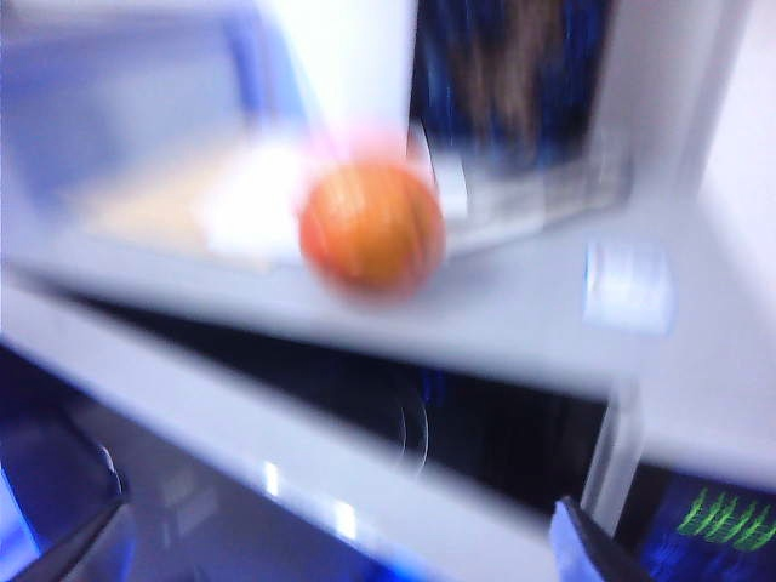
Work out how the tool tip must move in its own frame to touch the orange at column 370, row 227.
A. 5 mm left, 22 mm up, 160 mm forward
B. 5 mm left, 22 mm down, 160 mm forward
B

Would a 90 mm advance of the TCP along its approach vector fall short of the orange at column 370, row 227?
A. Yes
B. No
A

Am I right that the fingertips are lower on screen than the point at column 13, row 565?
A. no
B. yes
A

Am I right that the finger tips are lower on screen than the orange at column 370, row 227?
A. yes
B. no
A

